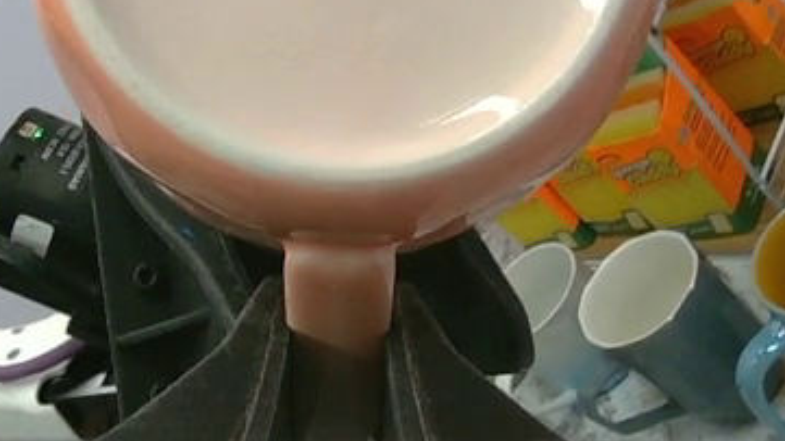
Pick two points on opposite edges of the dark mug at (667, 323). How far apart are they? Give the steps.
Real size ≈ 12.5 cm
Opposite edges: (617, 251), (737, 422)
Size in pixels = √((737 − 617)² + (422 − 251)²) = 209 px
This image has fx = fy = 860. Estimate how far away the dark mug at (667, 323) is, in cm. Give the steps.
Distance = focal length × real size / size in pixels = 860 × 12.5 / 209 = 51.4 cm
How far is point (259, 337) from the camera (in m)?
0.11
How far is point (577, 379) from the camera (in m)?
0.62
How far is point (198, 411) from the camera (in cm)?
8.8
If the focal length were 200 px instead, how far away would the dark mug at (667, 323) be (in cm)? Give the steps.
Distance = focal length × real size / size in pixels = 200 × 12.5 / 209 = 12.0 cm
